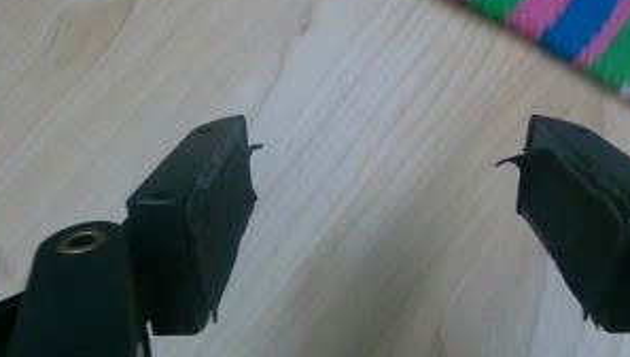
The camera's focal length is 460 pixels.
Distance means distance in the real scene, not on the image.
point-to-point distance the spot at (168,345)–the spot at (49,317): 3 in
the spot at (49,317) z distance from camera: 2 in
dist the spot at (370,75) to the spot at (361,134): 1 in
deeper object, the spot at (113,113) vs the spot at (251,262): the spot at (113,113)
